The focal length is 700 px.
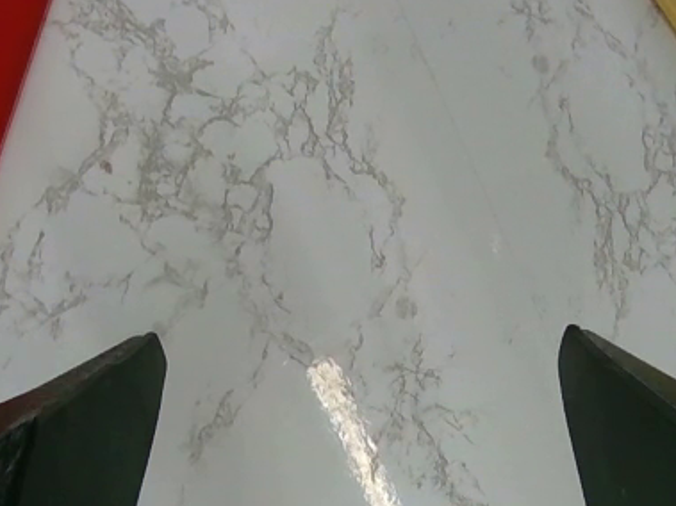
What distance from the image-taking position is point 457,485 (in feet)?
1.249

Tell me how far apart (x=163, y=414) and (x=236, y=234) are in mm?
100

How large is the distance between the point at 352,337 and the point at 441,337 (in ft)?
0.175

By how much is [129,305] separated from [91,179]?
68 millimetres

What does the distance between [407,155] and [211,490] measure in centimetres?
21.6

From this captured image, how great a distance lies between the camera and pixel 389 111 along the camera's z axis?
419mm

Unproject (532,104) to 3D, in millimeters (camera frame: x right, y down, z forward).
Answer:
(127, -97, 450)

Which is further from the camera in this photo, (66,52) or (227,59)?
(227,59)

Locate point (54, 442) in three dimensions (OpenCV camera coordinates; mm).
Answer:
(-39, 26, 98)

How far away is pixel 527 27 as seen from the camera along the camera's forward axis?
462mm

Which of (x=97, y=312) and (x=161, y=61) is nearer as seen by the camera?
(x=97, y=312)

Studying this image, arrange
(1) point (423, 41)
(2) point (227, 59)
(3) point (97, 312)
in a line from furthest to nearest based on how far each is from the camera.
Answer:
1. (1) point (423, 41)
2. (2) point (227, 59)
3. (3) point (97, 312)

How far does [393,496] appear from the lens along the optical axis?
0.369m

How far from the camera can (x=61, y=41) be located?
1.224 feet

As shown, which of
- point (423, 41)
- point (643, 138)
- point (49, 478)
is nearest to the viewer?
point (49, 478)

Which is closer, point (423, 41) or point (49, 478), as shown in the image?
point (49, 478)

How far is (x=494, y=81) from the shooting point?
0.446 m

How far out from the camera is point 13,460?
3.44 inches

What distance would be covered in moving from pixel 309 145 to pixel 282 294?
0.088 metres

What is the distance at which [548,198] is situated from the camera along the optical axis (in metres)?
0.438

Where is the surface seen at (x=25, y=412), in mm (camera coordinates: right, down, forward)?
(-44, 22, 99)

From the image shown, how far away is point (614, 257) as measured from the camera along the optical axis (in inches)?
17.43

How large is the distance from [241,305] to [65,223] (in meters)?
0.097
